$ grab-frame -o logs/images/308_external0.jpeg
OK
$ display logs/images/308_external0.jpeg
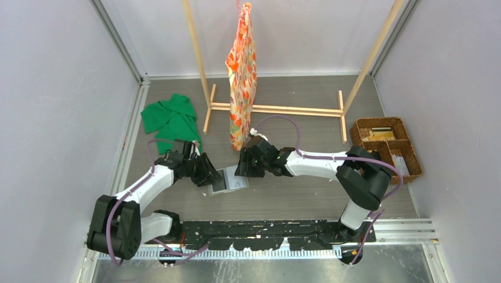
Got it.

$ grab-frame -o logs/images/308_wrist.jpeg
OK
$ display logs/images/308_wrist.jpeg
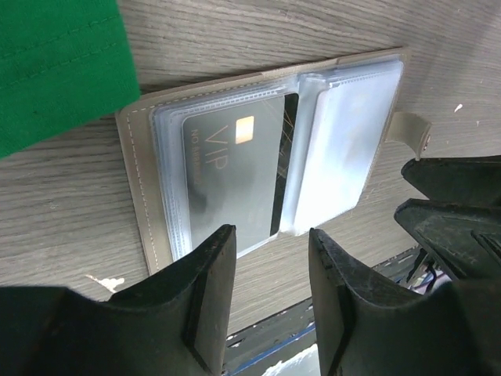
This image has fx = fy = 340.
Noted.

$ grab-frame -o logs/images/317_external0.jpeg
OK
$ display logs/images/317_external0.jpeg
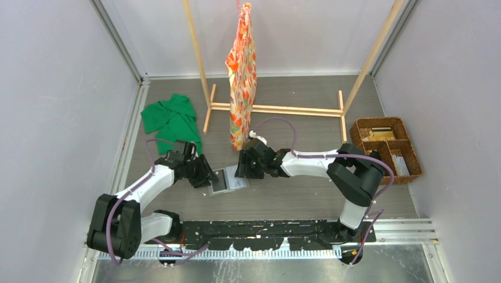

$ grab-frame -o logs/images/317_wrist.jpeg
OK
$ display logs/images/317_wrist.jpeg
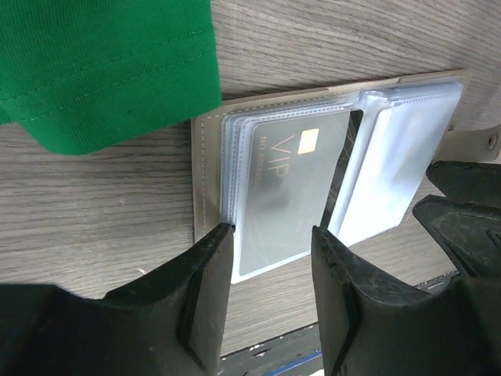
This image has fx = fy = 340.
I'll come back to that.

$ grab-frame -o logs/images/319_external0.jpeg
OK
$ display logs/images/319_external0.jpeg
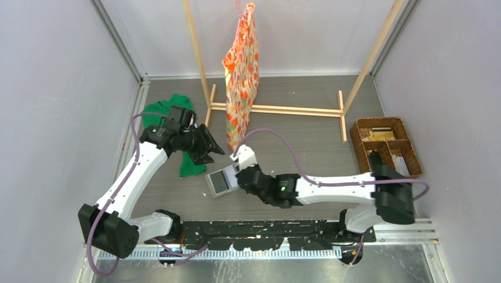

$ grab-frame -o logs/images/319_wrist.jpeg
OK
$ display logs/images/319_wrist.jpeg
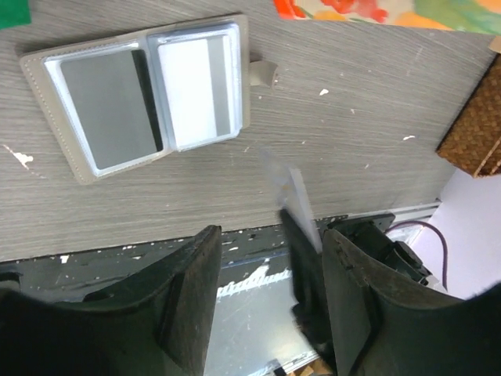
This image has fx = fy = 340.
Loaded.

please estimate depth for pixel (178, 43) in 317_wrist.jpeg 9.3 cm.
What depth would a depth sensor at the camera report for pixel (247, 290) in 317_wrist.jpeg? 20.9 cm.
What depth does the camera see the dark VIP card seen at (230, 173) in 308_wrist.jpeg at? 14.6 cm.
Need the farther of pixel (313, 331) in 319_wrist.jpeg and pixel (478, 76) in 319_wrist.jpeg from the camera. Pixel (478, 76) in 319_wrist.jpeg.
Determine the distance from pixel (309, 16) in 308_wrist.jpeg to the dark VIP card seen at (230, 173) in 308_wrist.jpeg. 7.2 cm.
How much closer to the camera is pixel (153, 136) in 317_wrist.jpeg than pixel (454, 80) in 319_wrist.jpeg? 37.1 cm.
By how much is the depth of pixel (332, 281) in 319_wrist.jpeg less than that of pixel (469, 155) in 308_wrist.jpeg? 23.7 cm.
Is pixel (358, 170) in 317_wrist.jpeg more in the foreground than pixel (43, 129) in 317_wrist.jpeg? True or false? False.
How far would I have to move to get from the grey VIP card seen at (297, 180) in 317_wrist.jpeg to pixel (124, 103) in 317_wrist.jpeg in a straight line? 8.0 cm.
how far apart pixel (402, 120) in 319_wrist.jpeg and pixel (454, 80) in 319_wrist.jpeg 11.0 cm.
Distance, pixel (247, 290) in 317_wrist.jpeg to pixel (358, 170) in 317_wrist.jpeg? 10.1 cm.
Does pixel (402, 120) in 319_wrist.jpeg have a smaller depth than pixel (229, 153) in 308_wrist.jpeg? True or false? False.
